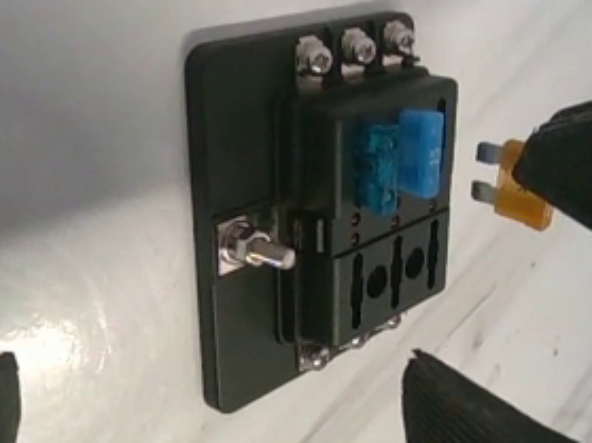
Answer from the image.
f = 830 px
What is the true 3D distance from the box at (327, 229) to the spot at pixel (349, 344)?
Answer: Looks like 37 mm.
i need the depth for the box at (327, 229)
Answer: That's 182 mm.
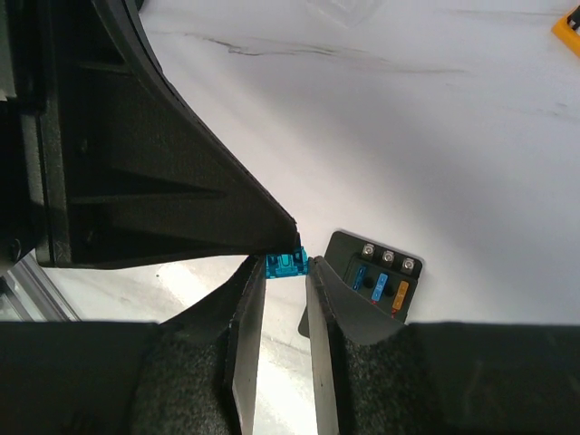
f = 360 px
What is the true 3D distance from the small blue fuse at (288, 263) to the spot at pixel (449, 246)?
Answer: Looks like 166 mm.
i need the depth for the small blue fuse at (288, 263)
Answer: That's 144 mm.
